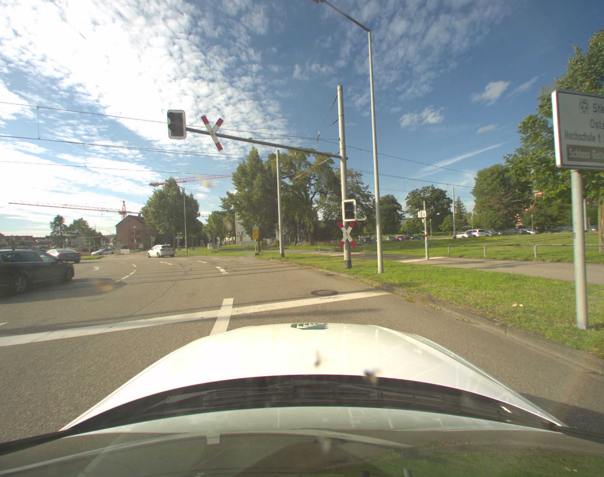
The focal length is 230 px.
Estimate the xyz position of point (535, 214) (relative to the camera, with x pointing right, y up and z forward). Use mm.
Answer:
(64817, 6386, 63851)

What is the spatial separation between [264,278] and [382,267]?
17.2ft

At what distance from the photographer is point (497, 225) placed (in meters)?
62.7

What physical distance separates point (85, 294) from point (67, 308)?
1888 mm

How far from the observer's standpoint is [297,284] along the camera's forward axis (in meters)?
7.59

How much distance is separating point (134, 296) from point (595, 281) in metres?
12.8

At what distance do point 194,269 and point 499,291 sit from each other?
13.7 meters

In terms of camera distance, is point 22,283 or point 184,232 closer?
point 22,283

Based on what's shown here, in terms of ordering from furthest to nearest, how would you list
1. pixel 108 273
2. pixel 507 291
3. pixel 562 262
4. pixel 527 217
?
pixel 527 217 → pixel 108 273 → pixel 562 262 → pixel 507 291

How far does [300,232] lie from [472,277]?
3605 cm

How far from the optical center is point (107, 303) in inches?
232

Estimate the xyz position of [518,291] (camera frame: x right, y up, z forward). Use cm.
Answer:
(507, -127, 540)

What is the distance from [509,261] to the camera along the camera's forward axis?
34.2 feet

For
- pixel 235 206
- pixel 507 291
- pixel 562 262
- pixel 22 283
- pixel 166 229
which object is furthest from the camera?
pixel 166 229

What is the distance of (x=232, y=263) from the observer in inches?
627

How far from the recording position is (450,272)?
8078 mm

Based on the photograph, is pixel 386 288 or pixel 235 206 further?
pixel 235 206

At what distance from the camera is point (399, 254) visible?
1778 centimetres

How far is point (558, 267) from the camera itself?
319 inches

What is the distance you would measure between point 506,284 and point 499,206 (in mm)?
85475

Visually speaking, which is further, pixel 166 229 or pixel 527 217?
pixel 527 217

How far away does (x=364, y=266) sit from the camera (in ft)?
36.7

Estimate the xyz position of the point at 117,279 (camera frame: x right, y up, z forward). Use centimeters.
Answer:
(-850, -188, 1017)
